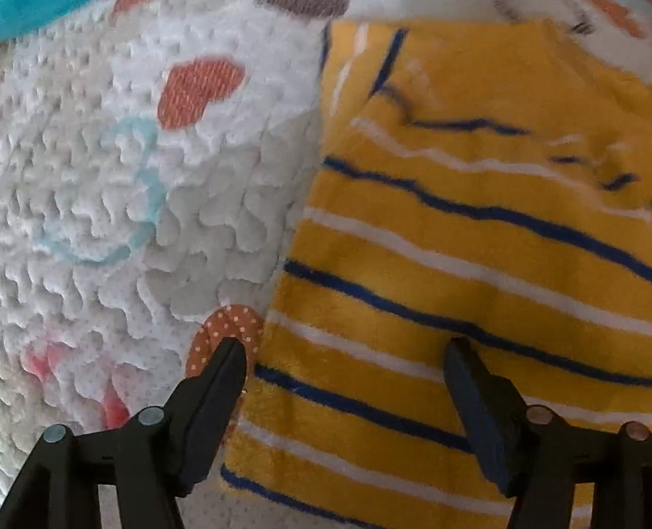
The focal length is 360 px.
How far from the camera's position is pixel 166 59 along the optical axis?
20.1 cm

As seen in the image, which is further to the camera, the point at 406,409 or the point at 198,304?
the point at 198,304

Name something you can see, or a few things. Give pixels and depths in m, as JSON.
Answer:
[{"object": "white quilted blanket", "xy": [73, 183], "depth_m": 0.175}, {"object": "small yellow garment", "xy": [513, 265], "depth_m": 0.106}]

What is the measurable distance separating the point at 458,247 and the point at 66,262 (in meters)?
0.190

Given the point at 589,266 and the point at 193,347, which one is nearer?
the point at 589,266

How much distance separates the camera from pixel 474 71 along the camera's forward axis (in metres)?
0.145

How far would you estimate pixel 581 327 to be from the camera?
97 mm

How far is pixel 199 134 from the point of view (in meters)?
0.180

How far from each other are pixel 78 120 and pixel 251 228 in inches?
6.35

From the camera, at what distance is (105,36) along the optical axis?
21.2 centimetres

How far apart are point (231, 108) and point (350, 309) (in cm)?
13.6

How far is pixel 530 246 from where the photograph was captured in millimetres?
106

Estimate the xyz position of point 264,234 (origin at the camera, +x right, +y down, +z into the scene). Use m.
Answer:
(-0.027, -0.013, 0.158)

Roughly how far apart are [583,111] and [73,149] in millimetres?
302

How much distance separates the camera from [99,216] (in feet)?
0.548

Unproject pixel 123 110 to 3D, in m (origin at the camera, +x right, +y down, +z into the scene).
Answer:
(-0.132, -0.096, 0.190)

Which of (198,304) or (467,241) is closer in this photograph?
(467,241)

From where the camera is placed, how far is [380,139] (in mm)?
134
